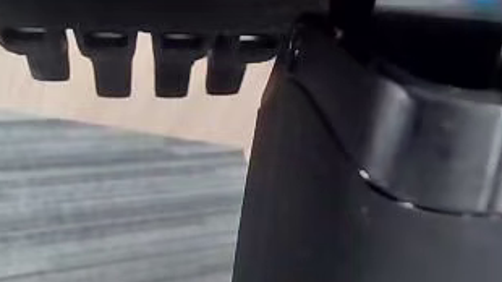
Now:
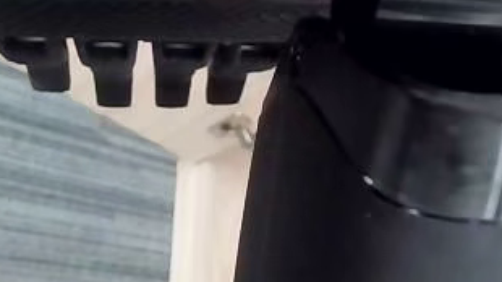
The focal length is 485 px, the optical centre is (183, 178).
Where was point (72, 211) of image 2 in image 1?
[166, 228]
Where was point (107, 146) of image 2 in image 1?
[177, 159]
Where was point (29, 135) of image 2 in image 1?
[109, 173]
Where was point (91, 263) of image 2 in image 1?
[198, 269]
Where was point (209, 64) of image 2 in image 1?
on the gripper
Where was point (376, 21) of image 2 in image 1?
on the gripper
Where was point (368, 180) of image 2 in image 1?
on the gripper
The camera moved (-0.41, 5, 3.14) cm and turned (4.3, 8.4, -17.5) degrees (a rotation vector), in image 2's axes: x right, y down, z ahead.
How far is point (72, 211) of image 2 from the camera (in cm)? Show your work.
In image 1: (166, 228)
Lens distortion: small
Without the rotation = (166, 228) rotated by (-4.3, -8.4, 17.5) degrees = (74, 247)
Disparity in y = 247 - 211 = 36 px
Pixels from centre = 247 - 178 = 69 px
Depth = (focal length × move down - pixels from centre × move ahead) / disparity = (485 × 5 - 69 × 3.14) / 36 = (2425 - 216.66) / 36 = 2208.34 / 36 = 61.3 cm
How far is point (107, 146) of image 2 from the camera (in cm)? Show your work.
In image 1: (177, 159)
Lens distortion: small
Without the rotation = (177, 159) rotated by (-4.3, -8.4, 17.5) degrees = (107, 183)
Disparity in y = 183 - 146 = 37 px
Pixels from centre = 183 - 178 = 5 px
Depth = (focal length × move down - pixels from centre × move ahead) / disparity = (485 × 5 - 5 × 3.14) / 37 = (2425 - 15.7) / 37 = 2409.3 / 37 = 65.1 cm
